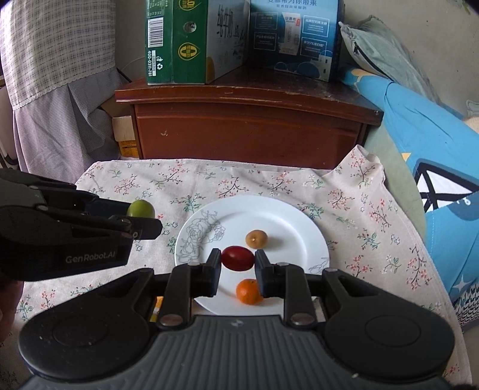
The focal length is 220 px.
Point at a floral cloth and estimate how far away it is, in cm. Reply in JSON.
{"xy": [269, 183], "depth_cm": 41.1}
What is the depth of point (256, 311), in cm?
22.6
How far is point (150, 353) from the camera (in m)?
0.042
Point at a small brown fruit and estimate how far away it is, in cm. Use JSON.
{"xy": [256, 239], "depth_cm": 28.6}
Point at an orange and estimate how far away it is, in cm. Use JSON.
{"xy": [249, 292], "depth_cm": 22.7}
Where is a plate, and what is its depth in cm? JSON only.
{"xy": [299, 222], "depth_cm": 32.9}
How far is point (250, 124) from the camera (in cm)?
37.9
